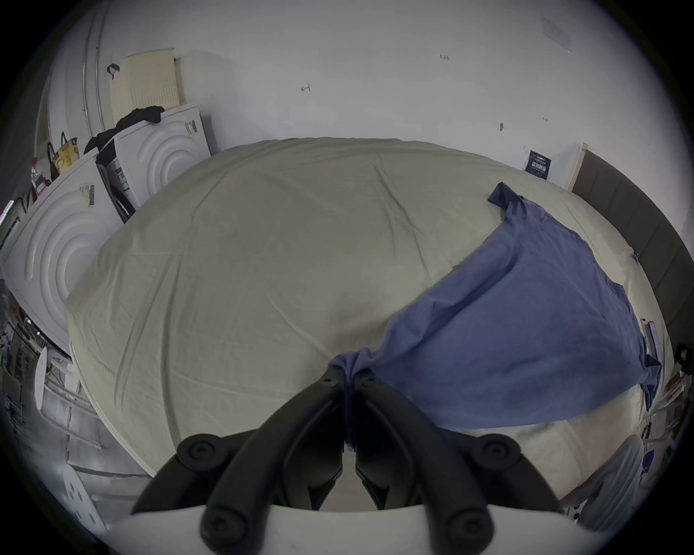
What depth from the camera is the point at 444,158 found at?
0.572 m

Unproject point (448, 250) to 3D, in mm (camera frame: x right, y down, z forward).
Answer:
(140, -38, 262)

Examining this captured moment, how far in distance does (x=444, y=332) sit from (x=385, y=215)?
0.214 meters

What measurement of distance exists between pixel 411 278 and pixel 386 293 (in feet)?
0.126

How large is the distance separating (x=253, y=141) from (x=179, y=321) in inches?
45.36

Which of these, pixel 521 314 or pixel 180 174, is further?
pixel 180 174

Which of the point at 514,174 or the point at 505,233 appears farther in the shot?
the point at 514,174

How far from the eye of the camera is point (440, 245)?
268mm

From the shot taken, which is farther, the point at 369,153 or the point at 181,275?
the point at 369,153

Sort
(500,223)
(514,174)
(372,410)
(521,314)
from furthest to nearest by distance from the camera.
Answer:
1. (514,174)
2. (500,223)
3. (521,314)
4. (372,410)

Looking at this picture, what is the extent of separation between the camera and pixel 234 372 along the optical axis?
0.528ft

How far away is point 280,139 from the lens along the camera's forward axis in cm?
90.7

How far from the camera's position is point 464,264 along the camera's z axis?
0.228 m

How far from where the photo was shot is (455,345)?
6.20 inches

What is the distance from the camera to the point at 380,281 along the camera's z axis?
230 millimetres

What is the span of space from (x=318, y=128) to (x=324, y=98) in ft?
0.547

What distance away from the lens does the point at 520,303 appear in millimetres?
186

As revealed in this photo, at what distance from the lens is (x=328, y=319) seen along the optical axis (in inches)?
7.88

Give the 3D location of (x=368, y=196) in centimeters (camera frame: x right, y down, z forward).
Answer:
(3.8, -15.0, 35.8)

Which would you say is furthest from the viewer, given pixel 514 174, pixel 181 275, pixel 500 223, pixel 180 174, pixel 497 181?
pixel 180 174

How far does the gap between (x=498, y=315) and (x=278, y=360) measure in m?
0.227

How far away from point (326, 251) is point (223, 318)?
0.495 ft

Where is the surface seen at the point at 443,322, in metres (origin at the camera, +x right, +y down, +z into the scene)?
(0.091, 0.042, 0.179)
